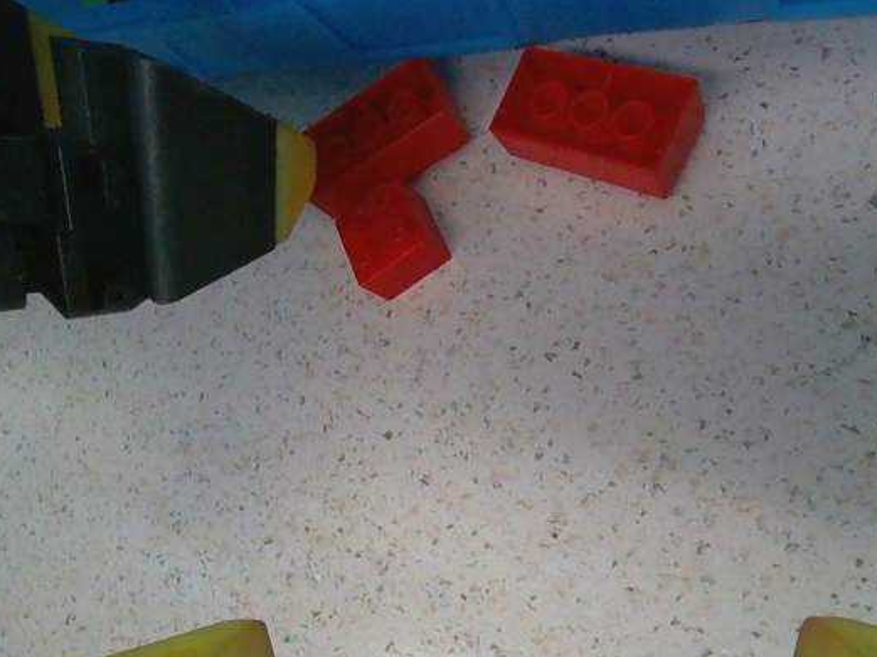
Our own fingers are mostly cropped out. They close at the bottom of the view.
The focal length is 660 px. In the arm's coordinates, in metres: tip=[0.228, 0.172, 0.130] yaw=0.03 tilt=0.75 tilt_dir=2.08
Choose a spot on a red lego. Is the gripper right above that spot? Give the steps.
Red lego: at (611, 123)
Going straight down, the gripper lands at: (685, 590)
Offset right in the picture: about -0.011 m
Offset up in the picture: about 0.144 m
Picture right, in the arm's axes = (cos(yaw), sin(yaw)) = (cos(0.03), sin(0.03)) = (1.000, 0.030)
Picture up, in the arm's axes = (-sin(yaw), cos(yaw)) = (-0.030, 1.000)
Move = offset right * picture right + offset up * picture up = -0.011 * (1.000, 0.030) + 0.144 * (-0.030, 1.000) = (-0.015, 0.144) m
Target = tip + move = (0.228, 0.172) + (-0.015, 0.144) = (0.213, 0.316) m
Distance to move = sqrt((-0.015)^2 + 0.144^2) = 0.145 m
Lined up (within 0.02 m)? 0.145 >= 0.02, so no
